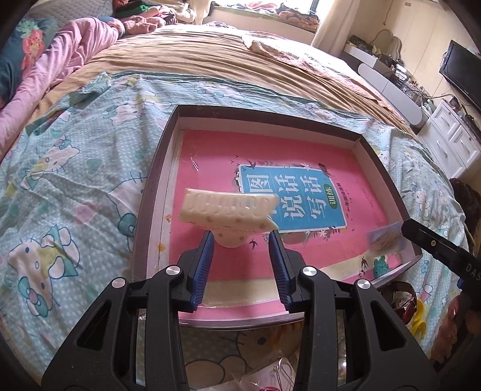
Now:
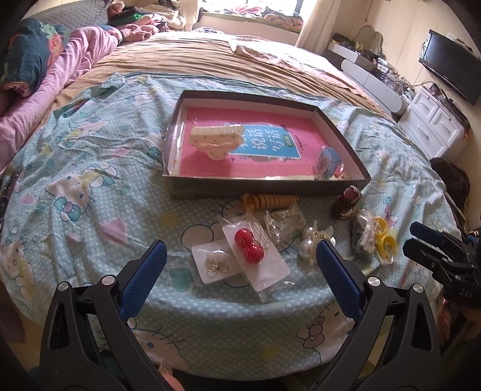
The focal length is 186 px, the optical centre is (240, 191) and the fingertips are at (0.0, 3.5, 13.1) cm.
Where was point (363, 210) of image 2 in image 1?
[405, 294]
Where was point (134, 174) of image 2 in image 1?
[101, 268]
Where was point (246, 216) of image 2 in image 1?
[273, 356]
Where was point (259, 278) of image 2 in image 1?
out of view
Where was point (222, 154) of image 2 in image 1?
[238, 239]
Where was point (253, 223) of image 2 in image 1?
[282, 367]
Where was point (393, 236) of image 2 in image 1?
[425, 318]
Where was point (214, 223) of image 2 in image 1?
[226, 357]
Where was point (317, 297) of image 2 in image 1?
out of view
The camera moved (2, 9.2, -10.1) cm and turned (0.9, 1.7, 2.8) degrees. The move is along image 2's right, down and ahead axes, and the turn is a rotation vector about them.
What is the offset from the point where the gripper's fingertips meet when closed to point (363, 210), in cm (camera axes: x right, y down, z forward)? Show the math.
Match in image 1: (405, 294)
Lens distortion: too large to triangulate
Estimated depth ~ 22.7 cm
Right of the camera ~ 18.1 cm
Down from the camera ~ 2.8 cm
From the fingertips = (right, down, depth) - fingertips = (18.1, 2.8, 22.7) - (0.0, 3.5, 13.1) = (18.1, -0.7, 9.6) cm
Is that point where the fingertips would close? no
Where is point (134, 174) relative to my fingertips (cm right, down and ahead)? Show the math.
Match in image 1: (101, 268)
Lens distortion: too large to triangulate
Estimated depth ~ 21.0 cm
Right of the camera ~ -13.5 cm
Down from the camera ~ -2.2 cm
From the fingertips = (right, down, depth) - fingertips = (-13.5, -2.2, 21.0) - (0.0, 3.5, 13.1) = (-13.5, -5.7, 7.9) cm
Is that point where the fingertips would close? no
